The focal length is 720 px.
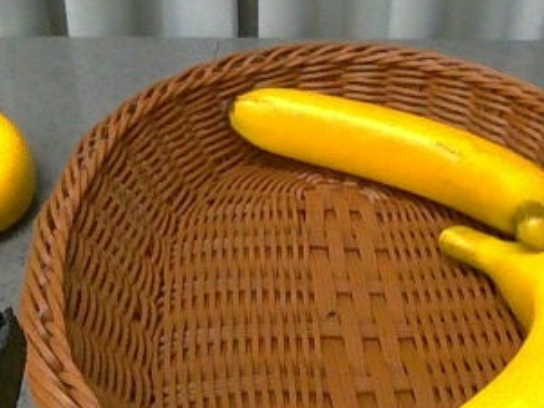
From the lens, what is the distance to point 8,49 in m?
0.606

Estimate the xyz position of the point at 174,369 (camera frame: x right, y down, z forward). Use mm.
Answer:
(-39, 66, 288)

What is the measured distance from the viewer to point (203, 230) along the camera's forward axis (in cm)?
36.7

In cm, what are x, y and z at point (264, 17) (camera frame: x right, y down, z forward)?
(-0.7, -16.9, 64.2)

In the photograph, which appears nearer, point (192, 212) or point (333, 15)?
point (192, 212)

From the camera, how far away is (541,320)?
268 mm

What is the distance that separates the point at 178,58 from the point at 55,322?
0.390 meters

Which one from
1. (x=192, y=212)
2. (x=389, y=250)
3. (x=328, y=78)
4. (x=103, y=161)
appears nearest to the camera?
(x=103, y=161)

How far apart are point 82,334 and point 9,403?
16.5 centimetres

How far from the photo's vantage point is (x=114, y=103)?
516 mm

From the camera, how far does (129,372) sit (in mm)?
273

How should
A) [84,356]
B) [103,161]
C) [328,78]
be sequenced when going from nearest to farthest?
[84,356], [103,161], [328,78]

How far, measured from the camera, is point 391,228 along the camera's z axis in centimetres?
37.0

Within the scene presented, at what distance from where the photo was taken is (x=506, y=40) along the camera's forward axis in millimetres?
639

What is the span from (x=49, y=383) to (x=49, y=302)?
1.55 inches

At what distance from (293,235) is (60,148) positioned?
7.17 inches

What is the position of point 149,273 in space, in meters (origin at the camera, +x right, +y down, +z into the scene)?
(-0.056, 0.032, 0.329)

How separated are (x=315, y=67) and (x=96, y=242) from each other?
0.595ft

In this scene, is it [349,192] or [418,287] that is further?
[349,192]

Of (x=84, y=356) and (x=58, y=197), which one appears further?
(x=58, y=197)

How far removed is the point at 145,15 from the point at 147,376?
0.454 metres

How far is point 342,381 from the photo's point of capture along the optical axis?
0.946 feet

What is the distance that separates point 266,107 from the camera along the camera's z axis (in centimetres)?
39.4
